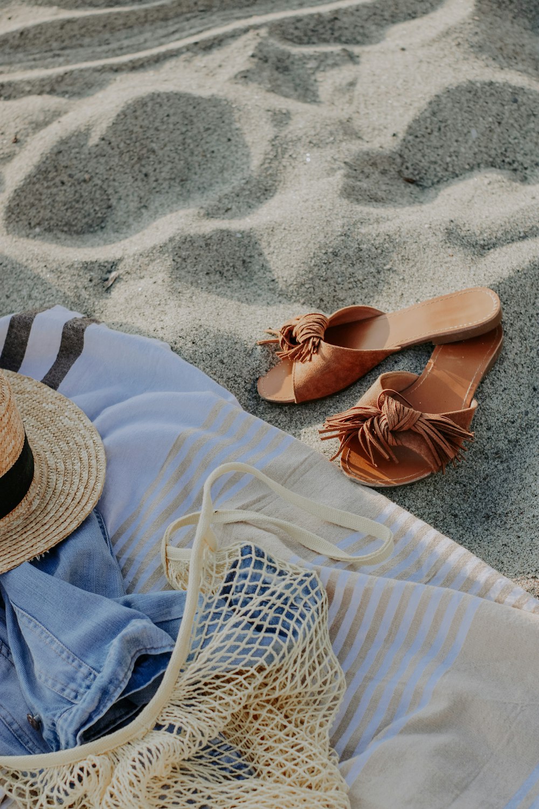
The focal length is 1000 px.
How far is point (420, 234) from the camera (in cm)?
113.5
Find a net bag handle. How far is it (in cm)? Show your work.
Pixel: (275, 522)
Edge pixels: (171, 522), (392, 534)
Size in pixels = sqrt((392 - 171)**2 + (534 - 522)**2) = 221 px
True size ~ 18.6 cm
Depth = focal length * true size / size in pixels = 1000 * 18.6 / 221 = 84.2 cm
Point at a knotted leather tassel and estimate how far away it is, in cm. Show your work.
Pixel: (390, 426)
Edge pixels: (324, 423), (472, 438)
Size in pixels = sqrt((472 - 324)**2 + (438 - 423)**2) = 149 px
True size ~ 13.9 cm
Depth = focal length * true size / size in pixels = 1000 * 13.9 / 149 = 93.3 cm
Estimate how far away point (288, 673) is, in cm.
73.6
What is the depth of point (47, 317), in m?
1.03
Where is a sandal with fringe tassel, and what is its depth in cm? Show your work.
Pixel: (414, 417)
Edge pixels: (346, 473), (501, 345)
Size in pixels = sqrt((501 - 346)**2 + (473 - 345)**2) = 201 px
True size ~ 19.0 cm
Depth = focal length * true size / size in pixels = 1000 * 19.0 / 201 = 94.5 cm
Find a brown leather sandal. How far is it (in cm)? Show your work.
Pixel: (367, 342)
Edge pixels: (260, 378), (498, 301)
Size in pixels = sqrt((498 - 260)**2 + (378 - 301)**2) = 250 px
True size ~ 25.6 cm
Depth = focal length * true size / size in pixels = 1000 * 25.6 / 250 = 102.4 cm
